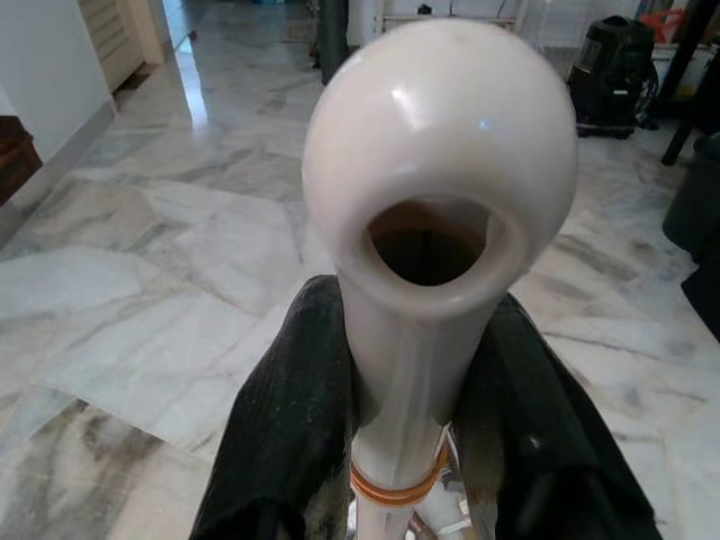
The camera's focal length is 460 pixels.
Operator: At what distance from the camera does pixel (x=227, y=349) appear, in cm?
Robot: Somewhere near 101.7 cm.
Operator: How much more remote from the camera is pixel (x=123, y=309) than pixel (x=401, y=506), in cm?
Robot: Looks like 99.4 cm.
Operator: Seen from the camera, which is farther off, pixel (x=154, y=406) or pixel (x=133, y=282)?
Robot: pixel (x=133, y=282)
Operator: In this photo, does pixel (x=153, y=317) lie less than 300 cm from the point the shot was taken from?
Robot: Yes.
Operator: Need depth of pixel (x=667, y=466) from the camera. In cm, please.
Robot: Roughly 84.5 cm from the viewpoint.
Operator: I'm wondering how far pixel (x=227, y=349) is from pixel (x=153, y=317). In cm, please.
Robot: That's roughly 21.8 cm.
